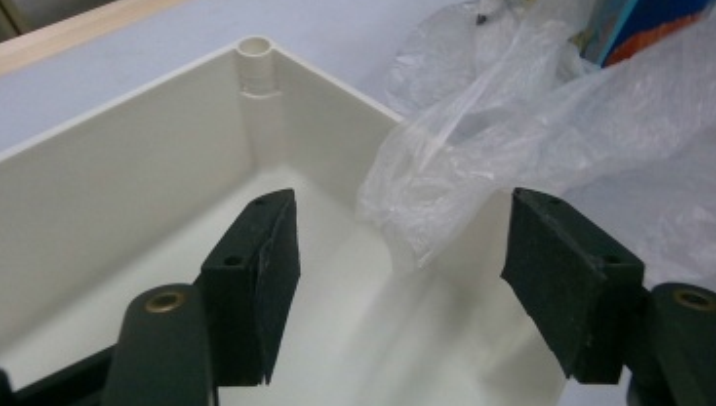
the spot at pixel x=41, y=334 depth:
19.8 centimeters
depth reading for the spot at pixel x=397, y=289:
21.9 centimeters
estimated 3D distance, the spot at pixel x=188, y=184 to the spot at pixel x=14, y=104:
16.7 centimeters
